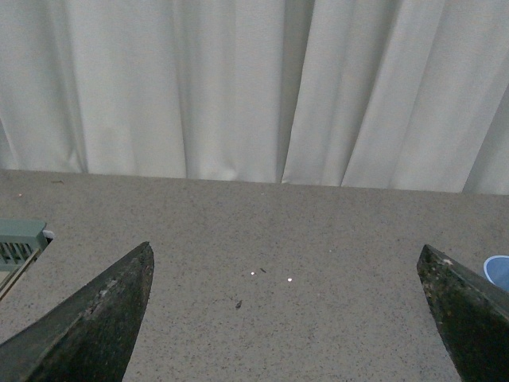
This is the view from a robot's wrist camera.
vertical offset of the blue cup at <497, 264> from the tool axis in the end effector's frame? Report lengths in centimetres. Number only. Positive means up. -18.6
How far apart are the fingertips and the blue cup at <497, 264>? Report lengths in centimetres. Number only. 38.5
